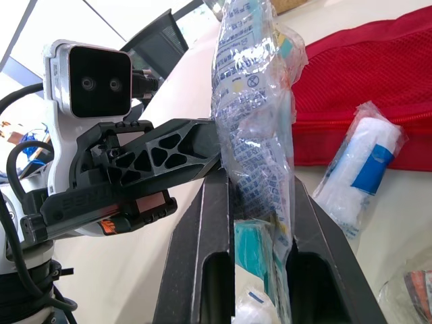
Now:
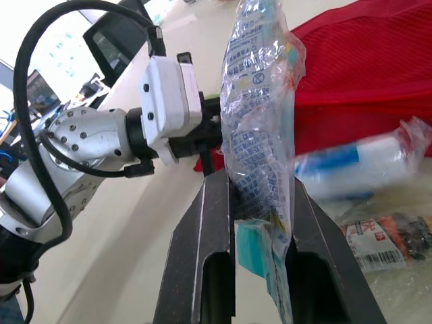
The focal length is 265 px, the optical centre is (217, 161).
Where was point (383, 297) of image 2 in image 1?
out of view
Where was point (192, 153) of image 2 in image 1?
hidden
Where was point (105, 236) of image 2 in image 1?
[152, 257]
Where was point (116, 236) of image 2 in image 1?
[163, 258]
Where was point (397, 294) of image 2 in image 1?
out of view
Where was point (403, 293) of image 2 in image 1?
out of view
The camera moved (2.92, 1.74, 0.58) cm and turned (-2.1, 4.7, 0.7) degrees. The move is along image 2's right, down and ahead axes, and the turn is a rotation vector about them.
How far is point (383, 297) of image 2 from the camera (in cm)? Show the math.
Same point in image 1: out of view, so can't triangulate
Estimated depth ≈ 13.5 cm
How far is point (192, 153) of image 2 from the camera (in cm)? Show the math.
Same point in image 1: hidden, so can't triangulate
Estimated depth ≈ 23.4 cm
